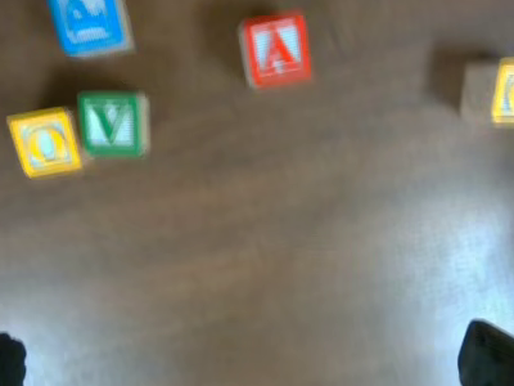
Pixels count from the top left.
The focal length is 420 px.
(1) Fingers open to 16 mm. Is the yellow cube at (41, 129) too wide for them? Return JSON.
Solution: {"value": true}
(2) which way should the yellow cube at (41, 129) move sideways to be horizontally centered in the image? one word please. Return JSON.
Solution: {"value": "right"}
